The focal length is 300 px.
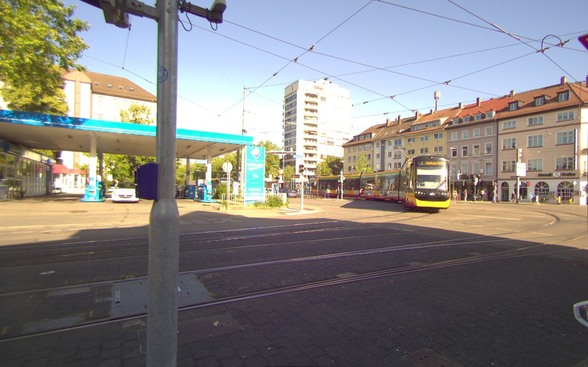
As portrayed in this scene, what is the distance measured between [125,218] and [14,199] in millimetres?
11082

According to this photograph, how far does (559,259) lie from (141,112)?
63576mm

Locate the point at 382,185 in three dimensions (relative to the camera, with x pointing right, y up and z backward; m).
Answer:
(9.57, 0.00, -33.24)

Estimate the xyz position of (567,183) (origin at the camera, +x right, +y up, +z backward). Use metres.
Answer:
(44.93, 0.33, -50.05)

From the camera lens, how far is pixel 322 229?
9589mm

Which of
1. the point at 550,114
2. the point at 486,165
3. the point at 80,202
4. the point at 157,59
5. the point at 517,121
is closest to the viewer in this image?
the point at 157,59

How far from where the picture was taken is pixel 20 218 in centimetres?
1212

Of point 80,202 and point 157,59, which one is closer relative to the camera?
point 157,59

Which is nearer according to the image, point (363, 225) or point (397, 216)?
point (363, 225)

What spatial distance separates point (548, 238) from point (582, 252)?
1.92 meters

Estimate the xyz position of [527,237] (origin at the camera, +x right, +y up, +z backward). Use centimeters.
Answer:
(670, -143, -874)

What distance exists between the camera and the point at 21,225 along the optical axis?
36.3 feet

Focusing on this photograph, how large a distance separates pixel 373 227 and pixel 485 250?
3.92m

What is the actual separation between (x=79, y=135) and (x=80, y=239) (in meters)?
19.5

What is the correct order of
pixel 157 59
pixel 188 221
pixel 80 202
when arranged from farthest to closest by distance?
1. pixel 80 202
2. pixel 188 221
3. pixel 157 59

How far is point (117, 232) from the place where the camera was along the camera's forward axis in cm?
858

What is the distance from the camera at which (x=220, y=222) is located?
11.8m

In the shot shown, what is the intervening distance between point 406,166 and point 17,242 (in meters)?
18.1

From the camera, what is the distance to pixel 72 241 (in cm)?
690

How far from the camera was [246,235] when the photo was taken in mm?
8174

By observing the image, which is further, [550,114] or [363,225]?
[550,114]

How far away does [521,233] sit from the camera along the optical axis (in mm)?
9315

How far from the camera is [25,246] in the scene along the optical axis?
249 inches
